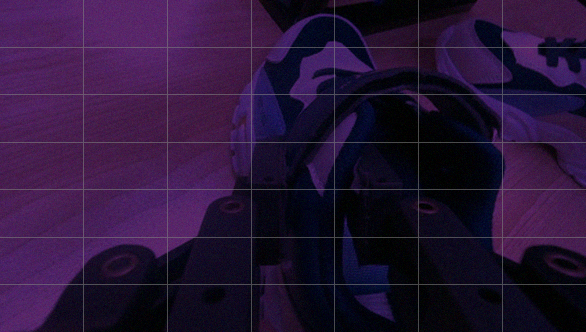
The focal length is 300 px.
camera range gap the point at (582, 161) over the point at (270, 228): 16.8 centimetres
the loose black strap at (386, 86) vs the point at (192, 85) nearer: the loose black strap at (386, 86)
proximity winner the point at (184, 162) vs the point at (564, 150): the point at (184, 162)
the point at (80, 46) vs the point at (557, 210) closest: the point at (80, 46)
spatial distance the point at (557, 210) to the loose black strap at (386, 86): 24.3 centimetres
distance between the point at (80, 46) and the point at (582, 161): 38.4 centimetres
